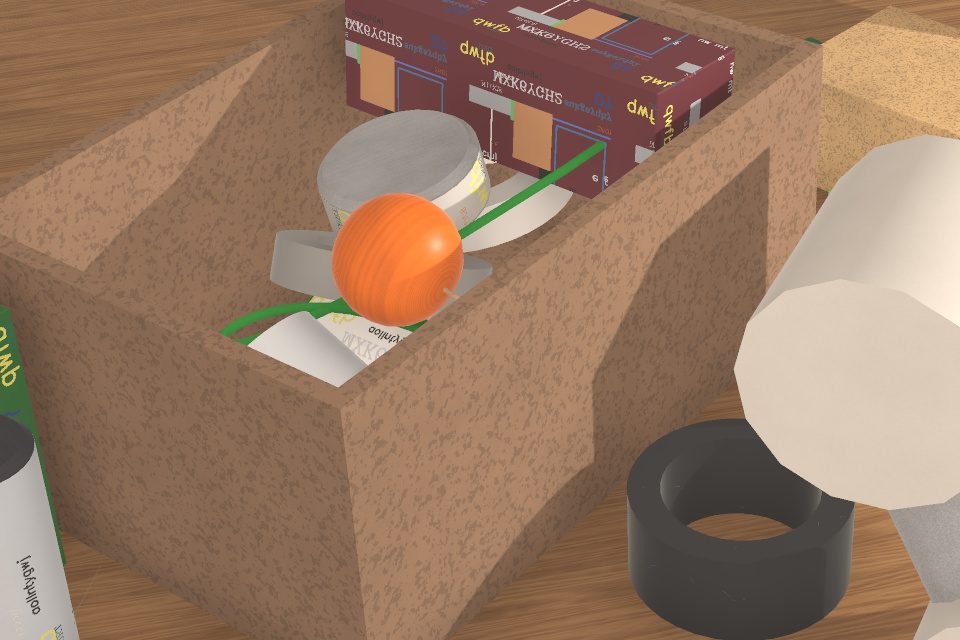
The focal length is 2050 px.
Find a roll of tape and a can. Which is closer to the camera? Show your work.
Roll of tape: pixel (725, 570), depth ~ 93.2 cm
Can: pixel (407, 165), depth ~ 103.1 cm
Depths: 93.2 < 103.1
Closer: roll of tape
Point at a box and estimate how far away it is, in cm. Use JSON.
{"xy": [537, 78], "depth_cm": 105.2}
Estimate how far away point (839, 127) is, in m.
1.244
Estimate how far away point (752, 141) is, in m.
1.046
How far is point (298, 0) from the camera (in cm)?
154.1
